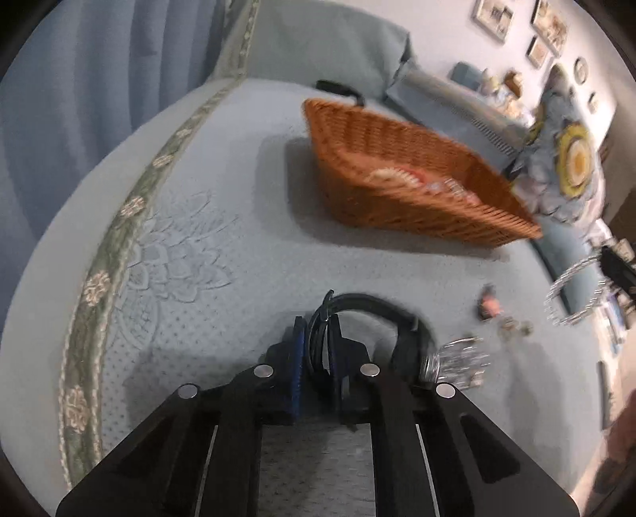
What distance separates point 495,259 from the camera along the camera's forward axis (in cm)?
23.9

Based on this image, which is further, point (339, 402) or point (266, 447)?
point (266, 447)

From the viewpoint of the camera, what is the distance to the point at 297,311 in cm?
14.3

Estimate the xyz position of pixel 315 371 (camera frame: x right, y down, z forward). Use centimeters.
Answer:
(-0.1, 5.3, 11.2)

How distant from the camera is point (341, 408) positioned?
0.07 meters

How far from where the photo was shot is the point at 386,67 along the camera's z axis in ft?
2.60

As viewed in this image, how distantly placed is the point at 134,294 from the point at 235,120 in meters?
0.32

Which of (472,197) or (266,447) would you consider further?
(472,197)

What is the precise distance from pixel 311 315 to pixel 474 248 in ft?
0.69

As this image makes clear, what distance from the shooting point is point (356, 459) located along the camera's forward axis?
0.09 meters

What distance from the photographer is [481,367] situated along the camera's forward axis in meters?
0.14

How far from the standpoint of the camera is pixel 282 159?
0.25 m

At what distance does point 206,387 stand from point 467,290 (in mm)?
213

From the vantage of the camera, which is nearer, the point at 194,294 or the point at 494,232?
the point at 194,294

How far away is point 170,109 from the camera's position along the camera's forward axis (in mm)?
381

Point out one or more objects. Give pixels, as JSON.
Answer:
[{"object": "black hair band", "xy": [370, 303]}]

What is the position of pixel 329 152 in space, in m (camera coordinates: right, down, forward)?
(0.008, -0.073, 0.149)

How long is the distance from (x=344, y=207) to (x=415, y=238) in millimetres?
80
